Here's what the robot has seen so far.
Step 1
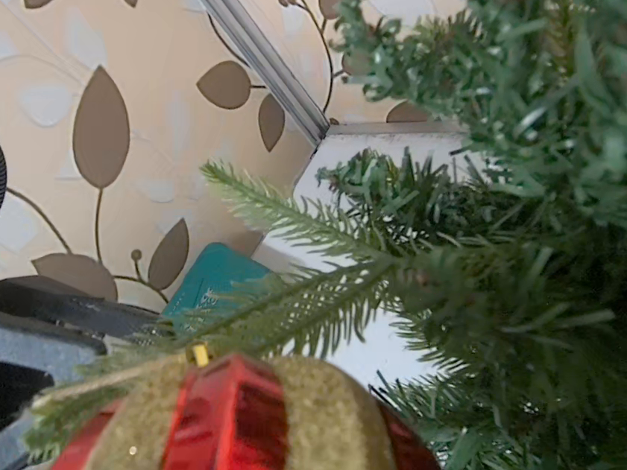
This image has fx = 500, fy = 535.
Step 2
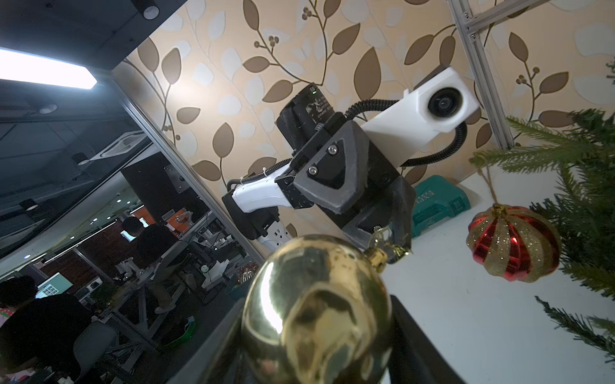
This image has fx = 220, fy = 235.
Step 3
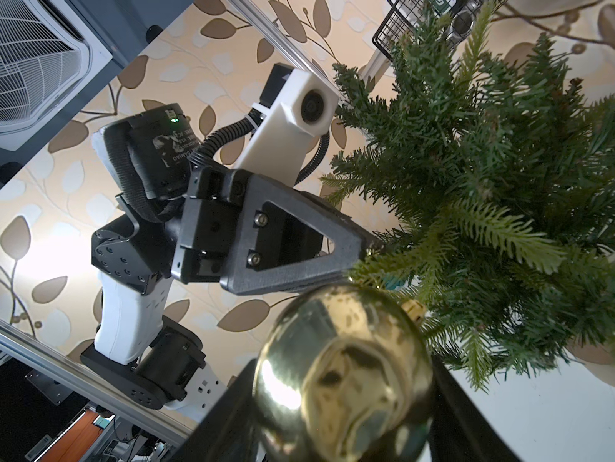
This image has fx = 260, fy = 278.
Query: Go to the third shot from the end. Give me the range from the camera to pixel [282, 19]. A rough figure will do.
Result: 74 centimeters.
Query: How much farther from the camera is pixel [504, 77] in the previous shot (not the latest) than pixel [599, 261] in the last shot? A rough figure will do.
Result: 53 centimeters.
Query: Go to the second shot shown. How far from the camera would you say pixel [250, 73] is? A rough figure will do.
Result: 71 centimeters.
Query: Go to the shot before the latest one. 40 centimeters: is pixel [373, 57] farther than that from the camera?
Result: Yes.
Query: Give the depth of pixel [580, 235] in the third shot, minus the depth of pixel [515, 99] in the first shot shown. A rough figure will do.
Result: 6 centimeters.
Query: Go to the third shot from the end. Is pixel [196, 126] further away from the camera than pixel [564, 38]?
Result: Yes.
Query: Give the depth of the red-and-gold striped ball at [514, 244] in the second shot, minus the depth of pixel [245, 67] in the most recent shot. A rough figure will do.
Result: -62 centimeters.
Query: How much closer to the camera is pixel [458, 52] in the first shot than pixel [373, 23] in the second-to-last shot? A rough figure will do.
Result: 56 centimeters.
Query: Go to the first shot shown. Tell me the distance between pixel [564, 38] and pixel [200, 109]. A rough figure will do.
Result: 72 centimeters.
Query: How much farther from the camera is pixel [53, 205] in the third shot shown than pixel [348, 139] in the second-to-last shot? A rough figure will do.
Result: 58 centimeters.
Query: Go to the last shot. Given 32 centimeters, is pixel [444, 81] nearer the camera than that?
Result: Yes.
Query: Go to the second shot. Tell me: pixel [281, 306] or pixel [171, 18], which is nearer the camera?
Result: Pixel [281, 306].
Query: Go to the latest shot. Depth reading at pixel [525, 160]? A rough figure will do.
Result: 16 centimeters.
